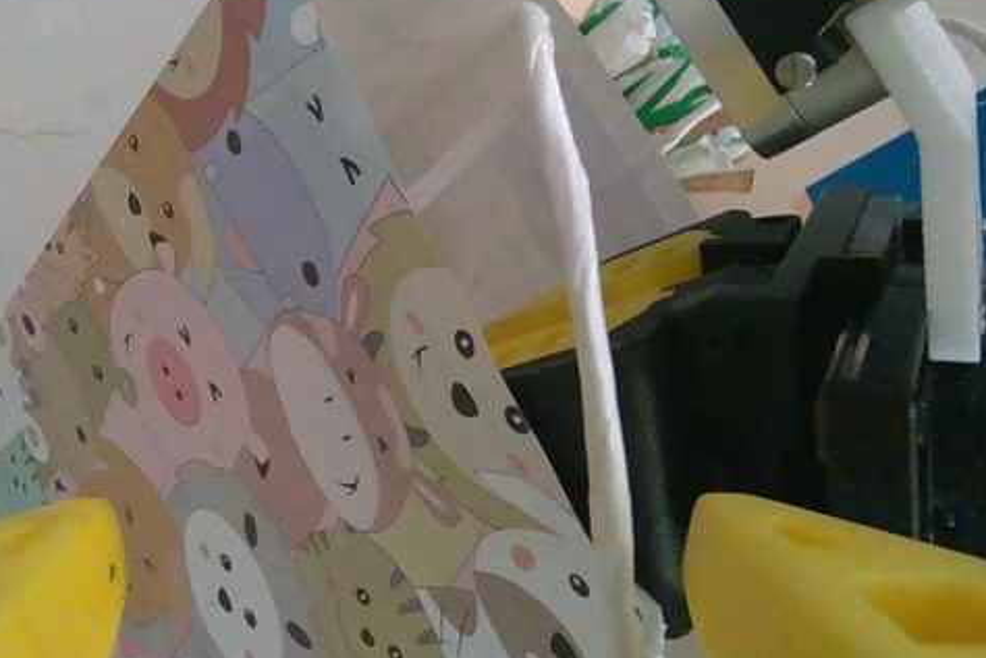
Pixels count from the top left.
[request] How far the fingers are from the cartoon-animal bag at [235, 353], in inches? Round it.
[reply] Approximately 4 inches
